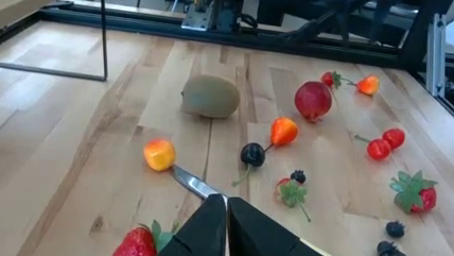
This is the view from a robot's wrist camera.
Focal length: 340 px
### Does a tool sliding straight from the strawberry at x=417, y=193 to the kiwi move toward the image's left edge?
yes

### If you listed the objects in the order a Hebrew reader scans a line, which comes first, the strawberry at x=417, y=193 or the kiwi?
the strawberry

### If a scanner read this picture from top to bottom, which of the strawberry at x=417, y=193 or the kiwi would get scanned first?
the kiwi

